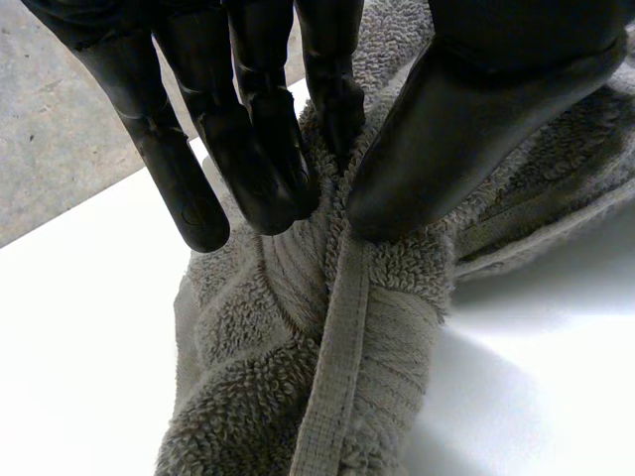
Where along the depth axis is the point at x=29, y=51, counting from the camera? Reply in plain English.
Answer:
In camera coordinates, the point at x=29, y=51 has a depth of 475mm.
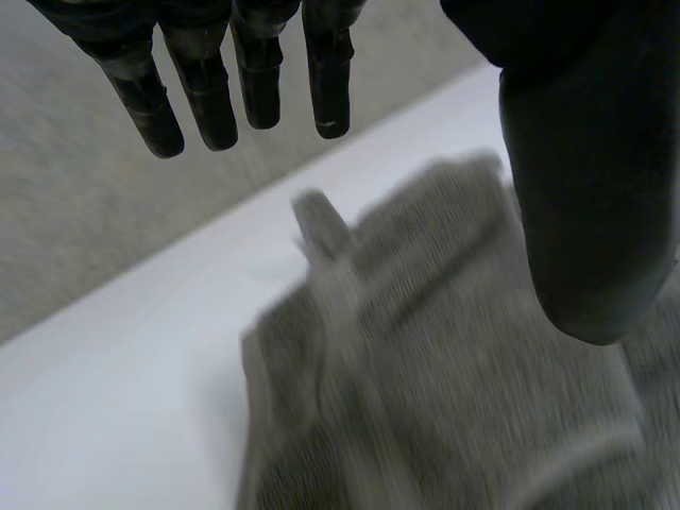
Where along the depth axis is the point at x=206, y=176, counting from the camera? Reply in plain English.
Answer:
In camera coordinates, the point at x=206, y=176 has a depth of 646mm.
